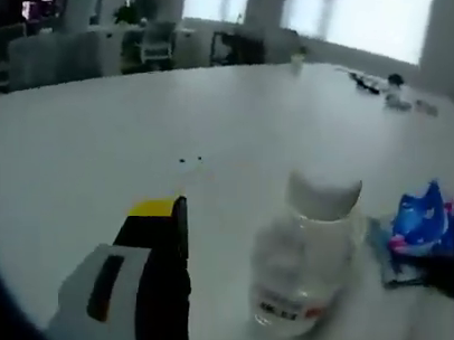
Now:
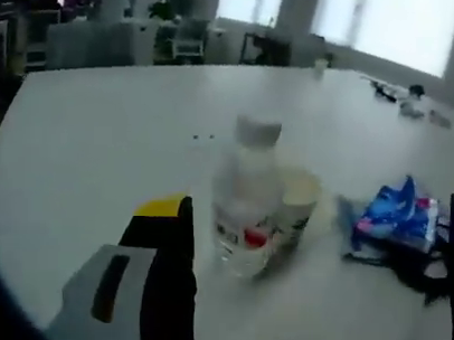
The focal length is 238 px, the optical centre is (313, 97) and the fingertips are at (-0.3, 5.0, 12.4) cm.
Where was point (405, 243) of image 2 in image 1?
[441, 255]
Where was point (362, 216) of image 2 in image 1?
[393, 233]
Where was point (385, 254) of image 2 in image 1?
[424, 271]
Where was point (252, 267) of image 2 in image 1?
[301, 327]
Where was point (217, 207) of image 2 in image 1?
[264, 289]
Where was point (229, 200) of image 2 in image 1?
[288, 285]
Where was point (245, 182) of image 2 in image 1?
[307, 262]
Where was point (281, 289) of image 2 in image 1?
[333, 337]
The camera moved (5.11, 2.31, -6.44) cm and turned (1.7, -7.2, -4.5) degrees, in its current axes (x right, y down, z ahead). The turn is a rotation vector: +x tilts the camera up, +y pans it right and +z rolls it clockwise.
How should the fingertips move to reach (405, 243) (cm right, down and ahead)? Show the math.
In image 1: (441, 255)
Lens distortion: too large to triangulate
Estimated depth ≈ 23.5 cm
Right of the camera ≈ 11.2 cm
Down from the camera ≈ 17.7 cm
Offset = (right, down, depth) − fingertips = (11.2, 17.7, 23.5) − (-0.3, 5.0, 12.4) = (11.5, 12.7, 11.1) cm
If I closed now, would that point be between the fingertips? no
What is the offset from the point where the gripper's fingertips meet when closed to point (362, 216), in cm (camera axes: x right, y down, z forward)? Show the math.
In image 1: (393, 233)
Lens distortion: too large to triangulate
Estimated depth ≈ 30.8 cm
Right of the camera ≈ 7.1 cm
Down from the camera ≈ 17.1 cm
Offset = (right, down, depth) − fingertips = (7.1, 17.1, 30.8) − (-0.3, 5.0, 12.4) = (7.4, 12.1, 18.4) cm
If I closed now, would that point be between the fingertips? no
